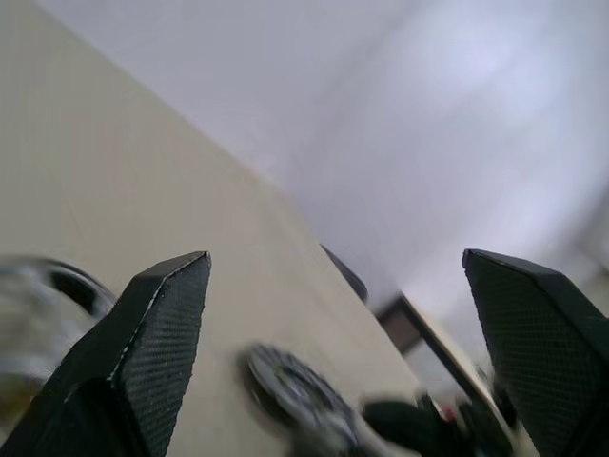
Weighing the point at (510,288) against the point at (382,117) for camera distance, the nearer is the point at (510,288).
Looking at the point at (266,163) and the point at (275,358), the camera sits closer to the point at (275,358).
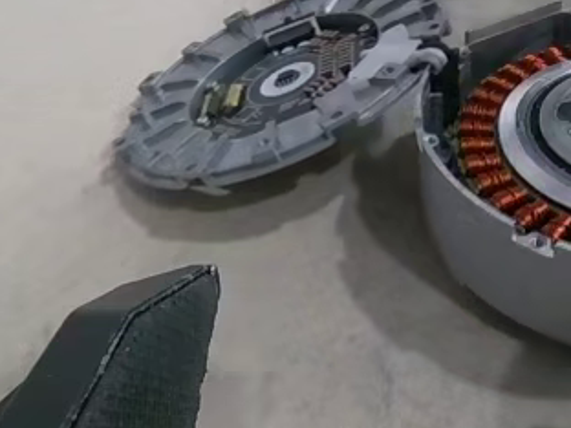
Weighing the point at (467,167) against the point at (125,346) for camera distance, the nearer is the point at (125,346).
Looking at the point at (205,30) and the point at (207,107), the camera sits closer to the point at (207,107).
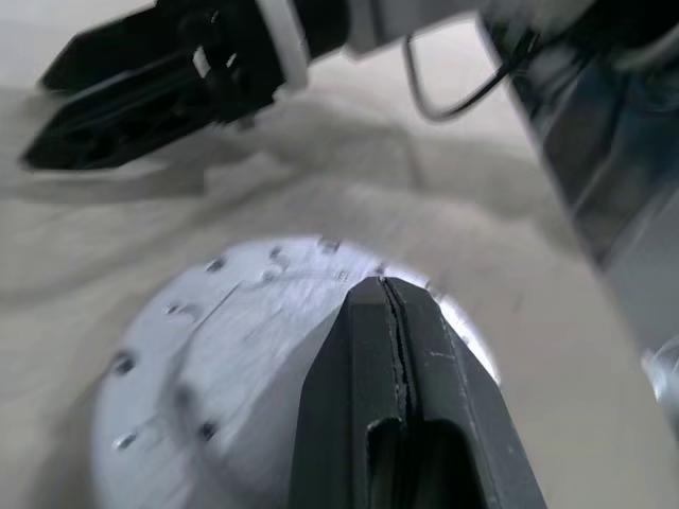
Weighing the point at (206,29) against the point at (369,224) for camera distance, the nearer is the point at (206,29).
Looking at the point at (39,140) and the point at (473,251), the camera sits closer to the point at (39,140).
